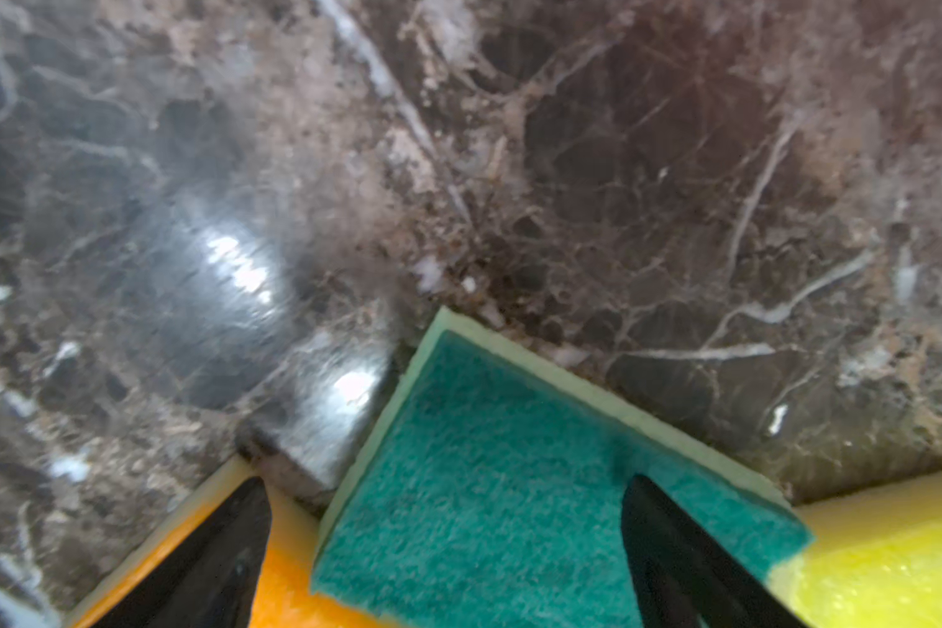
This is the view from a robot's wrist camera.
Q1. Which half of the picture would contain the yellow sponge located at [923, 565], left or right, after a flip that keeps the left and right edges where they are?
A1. right

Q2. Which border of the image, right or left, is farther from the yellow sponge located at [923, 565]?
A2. left

